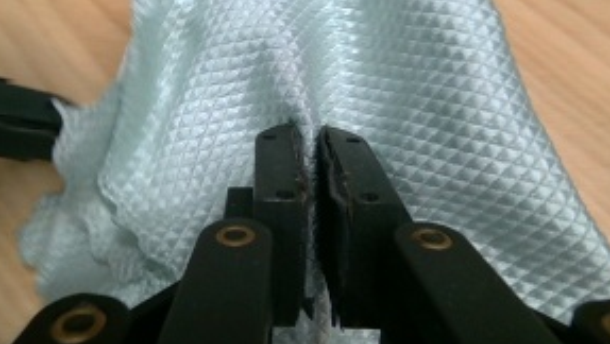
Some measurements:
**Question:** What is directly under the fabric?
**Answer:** A light brown wood-grain surface.

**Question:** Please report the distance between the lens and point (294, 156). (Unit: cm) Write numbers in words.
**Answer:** nine centimetres

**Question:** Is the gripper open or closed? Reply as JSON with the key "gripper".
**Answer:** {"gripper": "closed"}

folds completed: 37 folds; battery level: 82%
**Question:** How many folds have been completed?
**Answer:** 37 folds have been completed.

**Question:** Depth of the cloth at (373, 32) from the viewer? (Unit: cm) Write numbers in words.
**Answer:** ten centimetres

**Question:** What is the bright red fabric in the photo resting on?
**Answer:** The fabric is pale blue-green, not red; it's on a wood-look surface.

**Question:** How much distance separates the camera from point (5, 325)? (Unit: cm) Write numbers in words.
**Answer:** eleven centimetres

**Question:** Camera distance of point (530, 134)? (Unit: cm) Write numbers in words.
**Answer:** nine centimetres

